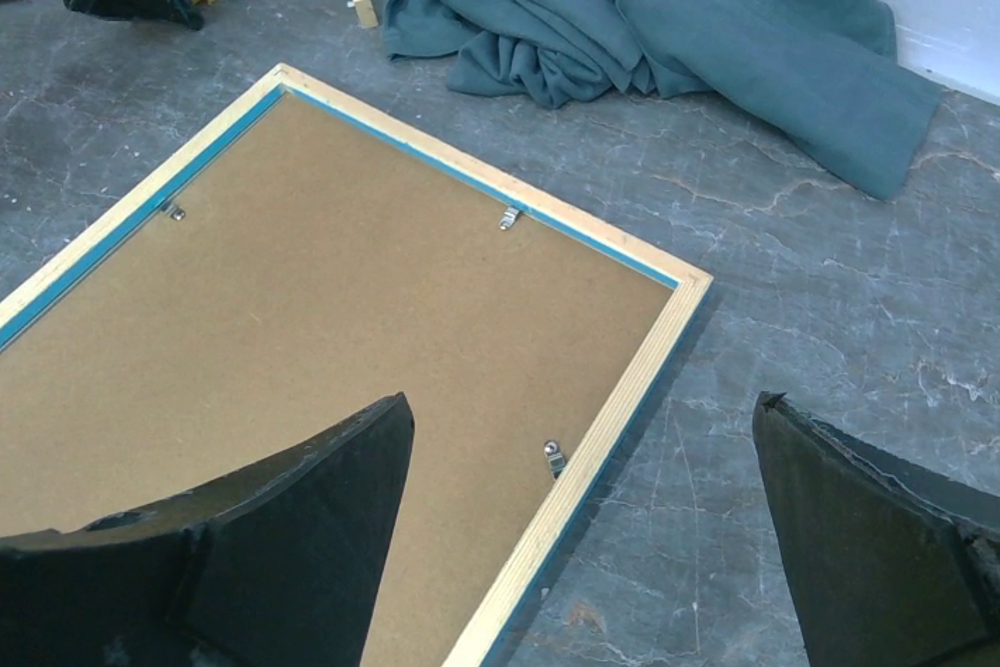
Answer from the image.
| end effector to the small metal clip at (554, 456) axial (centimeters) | 6.8 |
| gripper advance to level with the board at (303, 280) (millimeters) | 169 |
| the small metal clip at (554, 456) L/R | left |
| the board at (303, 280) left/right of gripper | left |
